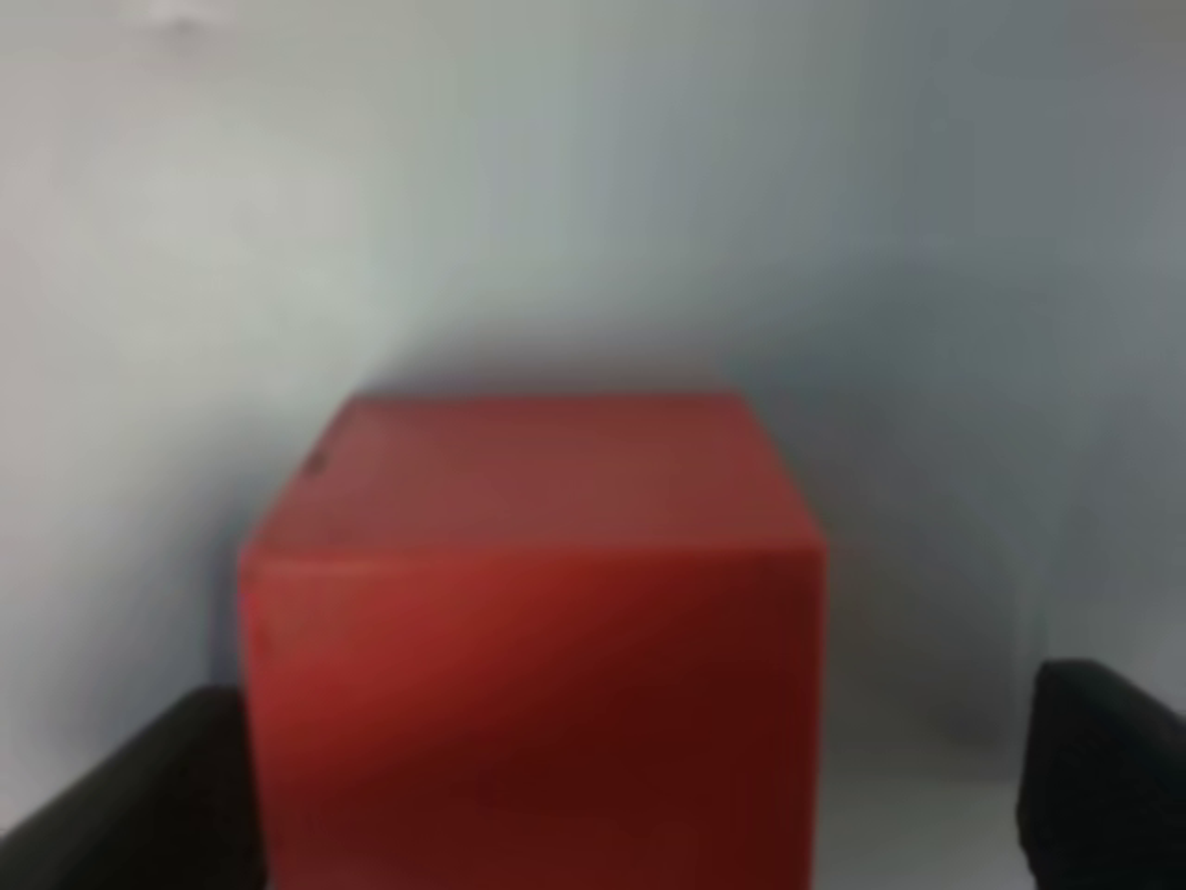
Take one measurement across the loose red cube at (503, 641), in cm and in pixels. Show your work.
Real size ≈ 4.4 cm
Edges: (243, 641), (821, 641)
Size in the image = 821 - 243 = 578 px
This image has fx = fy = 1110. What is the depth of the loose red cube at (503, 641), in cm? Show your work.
Distance from the camera = focal length * real size / size in the image = 1110 * 4.4 / 578 = 8.4 cm
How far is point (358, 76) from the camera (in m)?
0.10
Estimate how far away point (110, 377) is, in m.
0.11
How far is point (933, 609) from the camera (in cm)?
11.6
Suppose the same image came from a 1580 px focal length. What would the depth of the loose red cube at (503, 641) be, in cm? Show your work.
Distance from the camera = focal length * real size / size in the image = 1580 * 4.4 / 578 = 12.0 cm
